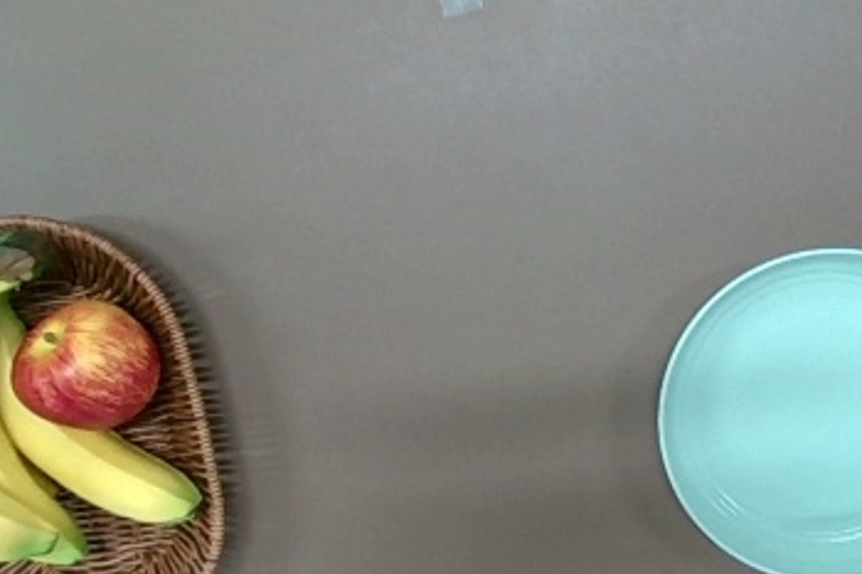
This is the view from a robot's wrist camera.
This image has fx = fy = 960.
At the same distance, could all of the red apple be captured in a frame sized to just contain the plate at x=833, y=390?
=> yes
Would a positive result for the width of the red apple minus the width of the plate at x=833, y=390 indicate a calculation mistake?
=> yes
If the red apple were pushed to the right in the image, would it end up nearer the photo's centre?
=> yes
